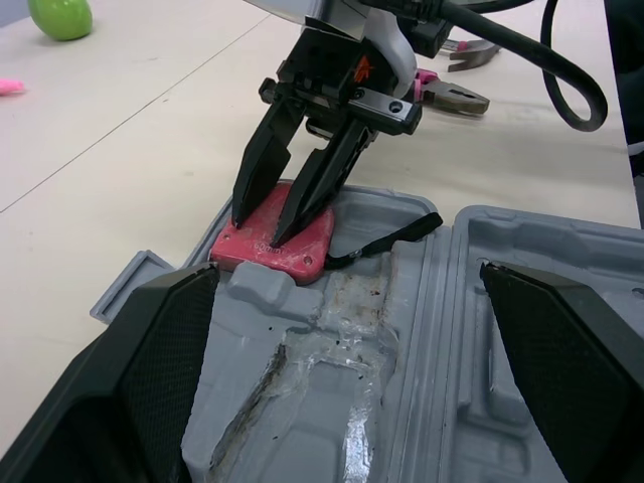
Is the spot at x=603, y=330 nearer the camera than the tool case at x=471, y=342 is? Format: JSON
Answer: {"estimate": true}
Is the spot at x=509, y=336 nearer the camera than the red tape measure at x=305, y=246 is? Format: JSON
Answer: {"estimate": true}
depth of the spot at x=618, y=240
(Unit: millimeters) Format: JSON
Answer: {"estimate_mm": 182}
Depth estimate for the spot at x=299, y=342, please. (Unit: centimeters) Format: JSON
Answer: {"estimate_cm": 18.4}
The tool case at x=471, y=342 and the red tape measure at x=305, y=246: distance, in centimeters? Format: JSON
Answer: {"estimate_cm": 9.0}
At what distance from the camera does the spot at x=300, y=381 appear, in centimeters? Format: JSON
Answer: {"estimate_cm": 17.1}
